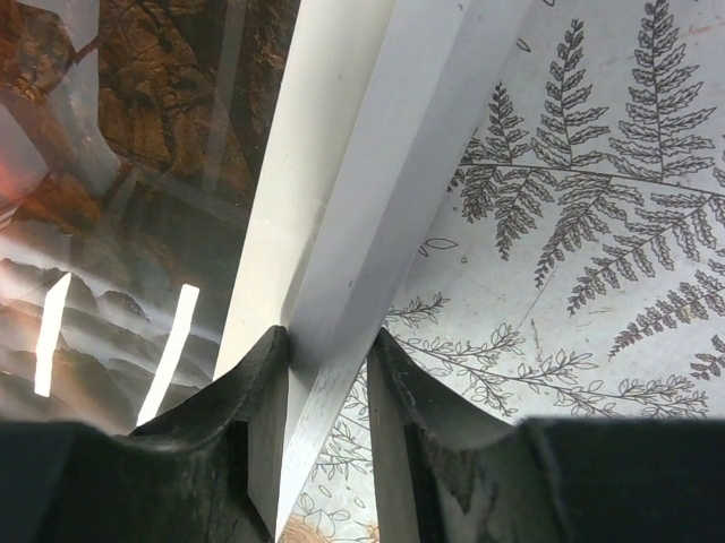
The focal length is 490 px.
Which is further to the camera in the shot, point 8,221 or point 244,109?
point 8,221

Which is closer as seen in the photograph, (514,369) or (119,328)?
(514,369)

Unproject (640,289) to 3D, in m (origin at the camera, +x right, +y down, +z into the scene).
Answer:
(0.076, 0.005, 0.139)

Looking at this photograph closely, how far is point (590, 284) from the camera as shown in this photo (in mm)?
142

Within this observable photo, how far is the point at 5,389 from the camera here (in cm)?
21.9

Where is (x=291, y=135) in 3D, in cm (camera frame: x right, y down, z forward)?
(-2.1, -3.9, 14.1)

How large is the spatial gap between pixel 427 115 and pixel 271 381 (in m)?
0.070

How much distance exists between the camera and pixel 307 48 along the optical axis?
5.08 inches

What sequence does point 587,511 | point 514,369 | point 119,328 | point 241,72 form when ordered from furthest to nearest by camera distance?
point 119,328 → point 514,369 → point 241,72 → point 587,511

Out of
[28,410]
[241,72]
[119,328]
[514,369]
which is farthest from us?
[28,410]

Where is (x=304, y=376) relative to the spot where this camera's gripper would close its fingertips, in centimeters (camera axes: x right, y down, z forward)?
(-0.8, 1.2, 0.1)

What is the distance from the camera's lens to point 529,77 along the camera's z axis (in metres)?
0.124

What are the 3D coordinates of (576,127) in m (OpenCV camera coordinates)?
(0.053, -0.036, 0.126)

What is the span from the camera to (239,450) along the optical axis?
0.066 metres

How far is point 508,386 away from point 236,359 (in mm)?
96

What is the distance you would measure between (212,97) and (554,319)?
12.0 cm

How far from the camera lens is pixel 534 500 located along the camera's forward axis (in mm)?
34

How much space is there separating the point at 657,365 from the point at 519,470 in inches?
5.26

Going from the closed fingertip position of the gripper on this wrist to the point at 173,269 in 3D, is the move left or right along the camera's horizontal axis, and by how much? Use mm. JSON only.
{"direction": "left", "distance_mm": 57}

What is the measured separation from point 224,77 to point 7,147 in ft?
0.288

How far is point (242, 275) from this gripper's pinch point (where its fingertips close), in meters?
0.039

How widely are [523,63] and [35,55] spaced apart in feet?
0.470

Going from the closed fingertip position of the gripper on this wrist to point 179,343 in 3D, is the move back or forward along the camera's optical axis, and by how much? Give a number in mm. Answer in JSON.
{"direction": "forward", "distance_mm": 36}

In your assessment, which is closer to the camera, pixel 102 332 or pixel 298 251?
pixel 298 251

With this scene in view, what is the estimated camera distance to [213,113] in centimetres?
14.3

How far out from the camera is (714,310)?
136 mm

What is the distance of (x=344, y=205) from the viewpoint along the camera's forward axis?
12.9cm
